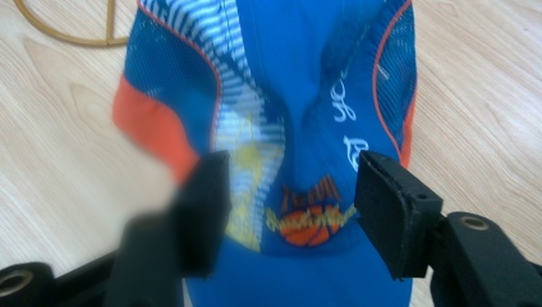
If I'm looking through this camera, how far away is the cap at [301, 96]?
12.2 cm.
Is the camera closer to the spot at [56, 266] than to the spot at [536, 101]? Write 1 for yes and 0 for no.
1
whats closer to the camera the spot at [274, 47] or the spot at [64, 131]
The spot at [274, 47].
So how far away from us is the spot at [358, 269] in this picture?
14.8 cm.
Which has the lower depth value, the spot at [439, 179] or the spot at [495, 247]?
The spot at [495, 247].
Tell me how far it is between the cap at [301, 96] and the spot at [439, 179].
14.5 cm.
